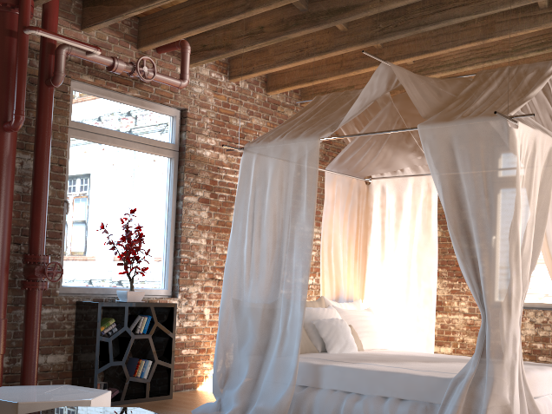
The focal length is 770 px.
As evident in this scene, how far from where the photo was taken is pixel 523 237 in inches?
188

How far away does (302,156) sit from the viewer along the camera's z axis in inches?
222

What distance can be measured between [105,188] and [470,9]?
3.41 metres

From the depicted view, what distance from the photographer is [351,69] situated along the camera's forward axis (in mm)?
7605

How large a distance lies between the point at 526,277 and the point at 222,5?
329 cm

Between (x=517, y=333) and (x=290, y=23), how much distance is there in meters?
3.37

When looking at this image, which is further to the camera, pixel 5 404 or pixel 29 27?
pixel 29 27

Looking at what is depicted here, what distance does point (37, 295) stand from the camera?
5.83 meters

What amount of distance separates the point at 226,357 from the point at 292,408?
2.39ft

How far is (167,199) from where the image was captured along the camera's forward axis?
7295mm

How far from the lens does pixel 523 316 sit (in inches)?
316

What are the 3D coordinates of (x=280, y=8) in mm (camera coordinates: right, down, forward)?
(38, -1705, 6704)

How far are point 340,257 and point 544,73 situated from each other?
100 inches

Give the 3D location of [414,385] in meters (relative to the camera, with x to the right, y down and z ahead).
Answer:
(0.90, 1.16, 4.88)

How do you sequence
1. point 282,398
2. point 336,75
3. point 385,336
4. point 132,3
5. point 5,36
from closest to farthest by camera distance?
point 282,398 → point 5,36 → point 132,3 → point 385,336 → point 336,75

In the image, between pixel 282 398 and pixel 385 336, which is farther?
pixel 385 336

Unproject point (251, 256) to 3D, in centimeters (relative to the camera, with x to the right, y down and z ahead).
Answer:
(-18, 38, 581)

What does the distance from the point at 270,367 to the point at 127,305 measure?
1.51m

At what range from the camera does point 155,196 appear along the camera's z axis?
7195 millimetres

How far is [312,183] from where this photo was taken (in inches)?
219

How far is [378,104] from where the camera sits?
21.2 feet

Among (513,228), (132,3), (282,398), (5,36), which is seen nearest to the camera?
(513,228)

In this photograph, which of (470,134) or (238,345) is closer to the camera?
(470,134)
